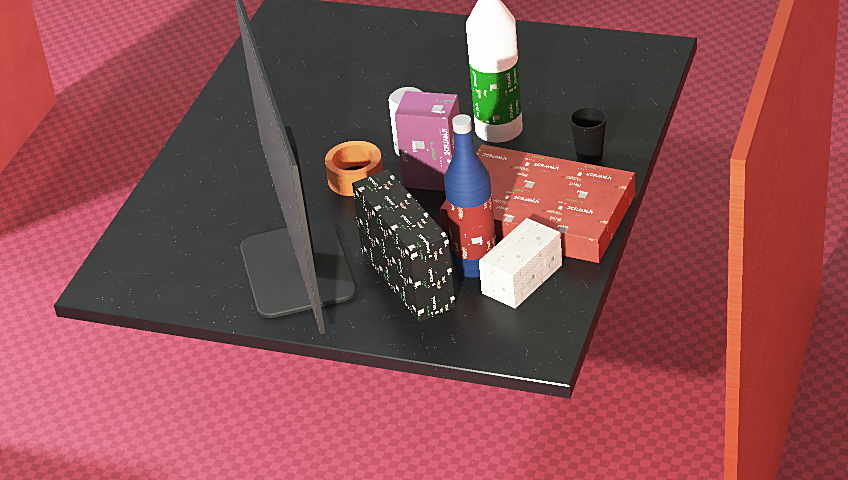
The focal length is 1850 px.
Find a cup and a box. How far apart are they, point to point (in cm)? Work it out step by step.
Cup: at (588, 133), depth: about 327.6 cm
Box: at (404, 245), depth: about 296.3 cm
Difference in the image plane: about 37.9 cm
Depth difference = 327.6 - 296.3 = 31.3 cm
Total distance = sqrt(difference in the image plane^2 + depth difference^2) = sqrt(37.9^2 + 31.3^2) = 49.2 cm
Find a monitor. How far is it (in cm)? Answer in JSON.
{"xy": [276, 246], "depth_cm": 321.4}
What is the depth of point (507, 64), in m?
3.31
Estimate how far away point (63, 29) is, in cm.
500.0
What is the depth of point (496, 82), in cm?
332.1
